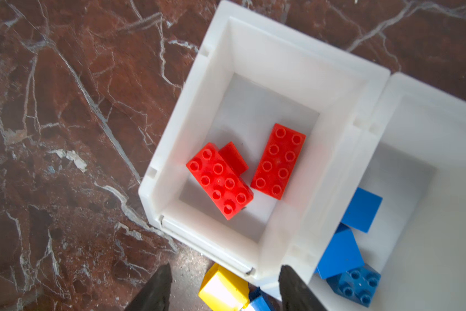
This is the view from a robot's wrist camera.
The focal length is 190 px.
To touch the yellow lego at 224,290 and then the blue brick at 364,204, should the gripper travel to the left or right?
Right
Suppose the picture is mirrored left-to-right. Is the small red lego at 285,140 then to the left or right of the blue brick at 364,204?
Right
